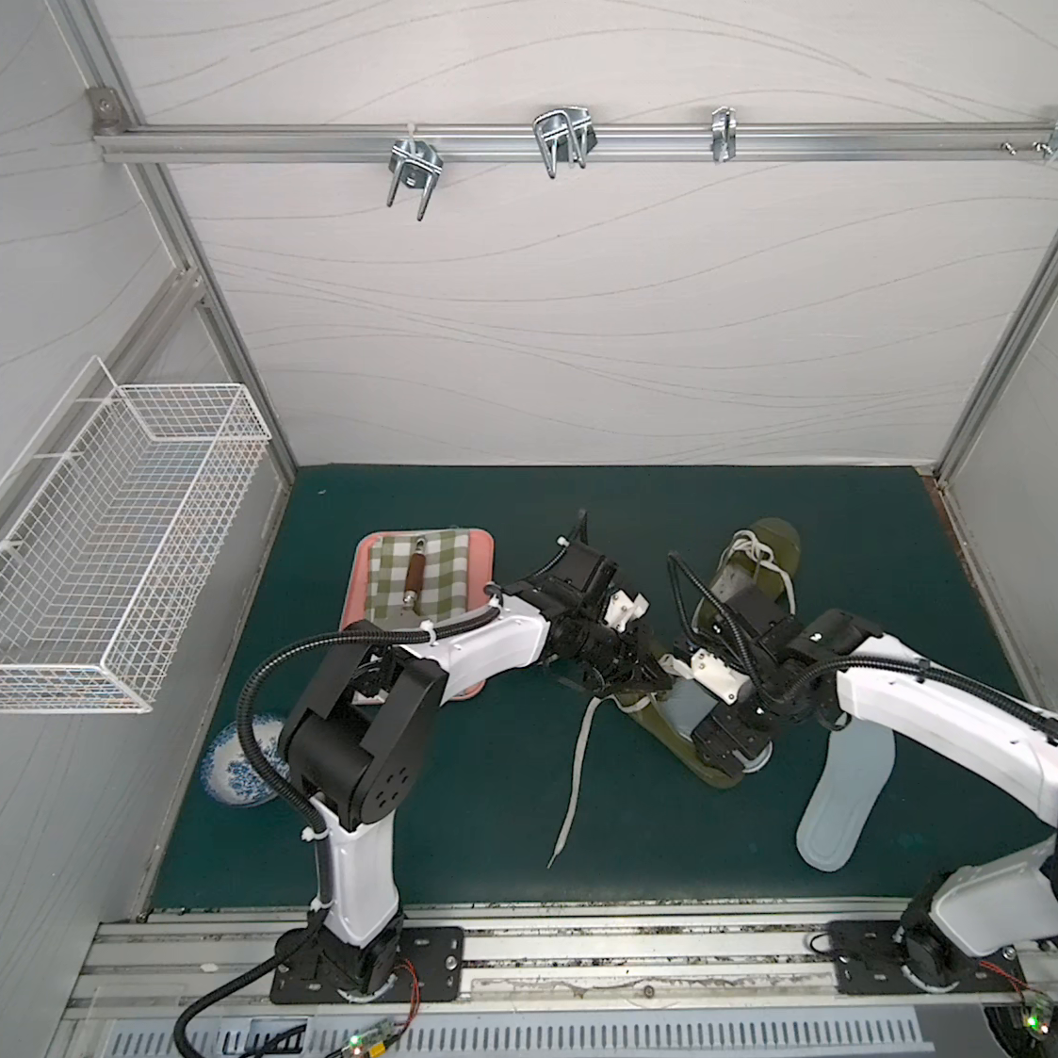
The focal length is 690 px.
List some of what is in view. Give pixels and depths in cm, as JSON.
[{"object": "white vent strip", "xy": [700, 1036], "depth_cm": 71.3}]
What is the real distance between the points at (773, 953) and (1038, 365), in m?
0.90
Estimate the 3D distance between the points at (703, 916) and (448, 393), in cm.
84.8
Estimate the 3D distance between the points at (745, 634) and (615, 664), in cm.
18.7
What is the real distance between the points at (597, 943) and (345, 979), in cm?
26.6
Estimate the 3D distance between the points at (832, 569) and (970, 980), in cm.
53.3
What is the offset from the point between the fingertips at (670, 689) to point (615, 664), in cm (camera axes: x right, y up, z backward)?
-7.2, 4.4, 6.8
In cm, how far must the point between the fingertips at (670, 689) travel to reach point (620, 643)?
11.2
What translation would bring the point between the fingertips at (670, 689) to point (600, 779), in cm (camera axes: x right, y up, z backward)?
-8.9, -11.8, -0.9
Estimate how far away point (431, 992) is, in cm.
73.3
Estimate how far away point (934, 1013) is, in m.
0.73
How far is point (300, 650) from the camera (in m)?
0.48
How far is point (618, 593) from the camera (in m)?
0.89
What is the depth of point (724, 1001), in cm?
73.4
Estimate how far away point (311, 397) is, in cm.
113.3
